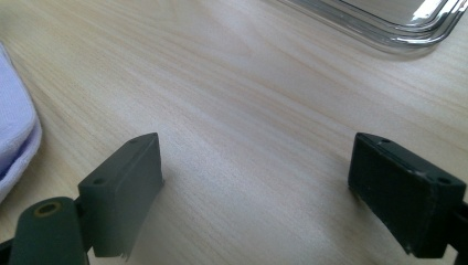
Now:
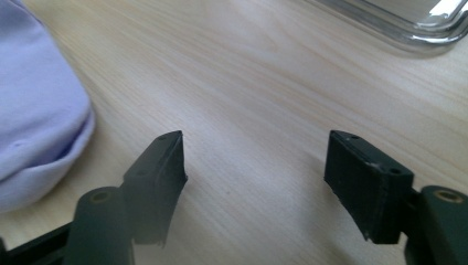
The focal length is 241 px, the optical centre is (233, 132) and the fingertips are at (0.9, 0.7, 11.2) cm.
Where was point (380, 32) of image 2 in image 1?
[360, 34]
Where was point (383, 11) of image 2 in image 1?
[362, 12]
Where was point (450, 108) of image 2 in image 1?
[436, 114]
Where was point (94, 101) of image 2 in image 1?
[44, 115]
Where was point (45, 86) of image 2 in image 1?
out of view
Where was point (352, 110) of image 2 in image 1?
[332, 118]
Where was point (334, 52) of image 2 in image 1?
[312, 55]
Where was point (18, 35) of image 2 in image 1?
out of view
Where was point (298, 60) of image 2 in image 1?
[273, 64]
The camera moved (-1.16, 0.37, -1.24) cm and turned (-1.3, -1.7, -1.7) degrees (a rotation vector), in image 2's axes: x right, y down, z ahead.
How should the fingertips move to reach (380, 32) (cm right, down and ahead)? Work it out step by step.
Same point in image 1: (360, 34)
Lens distortion: small
Without the rotation = (360, 34) rotated by (1.3, 1.7, 1.7) degrees = (374, 30)
Parallax in x = 374 - 380 = -6 px, too small to triangulate
Depth ≈ 14.8 cm
Right of the camera = (x - centre x) · depth / focal length = (380 - 233) · 14.8 / 241 = 9.0 cm
Down from the camera = (y - centre y) · depth / focal length = (32 - 132) · 14.8 / 241 = -6.1 cm
From the fingertips = (right, down, depth) - fingertips = (9.0, -6.1, 14.8) - (0.9, 0.7, 11.2) = (8.1, -6.8, 3.6) cm
Between the fingers? no
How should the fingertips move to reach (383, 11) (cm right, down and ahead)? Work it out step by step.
Same point in image 1: (362, 12)
Lens distortion: small
Without the rotation = (362, 12) rotated by (1.3, 1.7, 1.7) degrees = (377, 7)
Parallax in x = 377 - 383 = -6 px, too small to triangulate
Depth ≈ 15.6 cm
Right of the camera = (x - centre x) · depth / focal length = (383 - 233) · 15.6 / 241 = 9.7 cm
Down from the camera = (y - centre y) · depth / focal length = (11 - 132) · 15.6 / 241 = -7.8 cm
From the fingertips = (right, down, depth) - fingertips = (9.7, -7.8, 15.6) - (0.9, 0.7, 11.2) = (8.8, -8.5, 4.4) cm
Between the fingers? no
